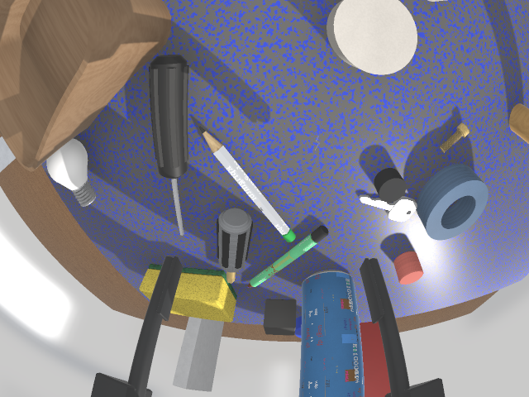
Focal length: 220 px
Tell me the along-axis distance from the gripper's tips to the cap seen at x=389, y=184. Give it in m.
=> 0.033
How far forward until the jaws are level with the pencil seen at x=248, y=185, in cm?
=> 4.2
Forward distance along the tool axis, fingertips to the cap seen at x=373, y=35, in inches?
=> 1.1
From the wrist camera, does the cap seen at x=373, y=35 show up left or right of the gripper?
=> right
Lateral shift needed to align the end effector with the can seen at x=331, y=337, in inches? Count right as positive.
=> 1.9
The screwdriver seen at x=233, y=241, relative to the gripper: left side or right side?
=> left
